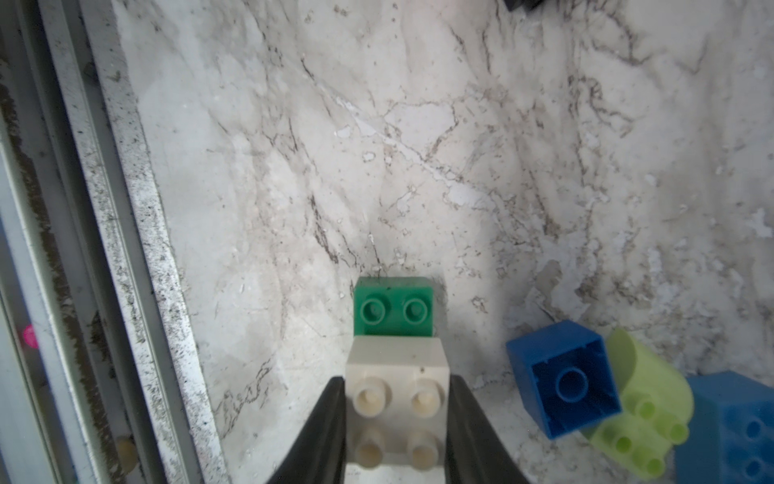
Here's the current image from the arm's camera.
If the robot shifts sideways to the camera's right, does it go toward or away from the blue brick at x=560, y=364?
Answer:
toward
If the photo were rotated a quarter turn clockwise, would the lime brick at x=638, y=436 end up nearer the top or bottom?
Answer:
bottom
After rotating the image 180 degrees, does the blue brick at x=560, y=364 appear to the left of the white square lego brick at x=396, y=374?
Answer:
yes
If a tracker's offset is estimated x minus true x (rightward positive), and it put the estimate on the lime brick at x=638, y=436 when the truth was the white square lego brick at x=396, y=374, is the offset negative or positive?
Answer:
positive
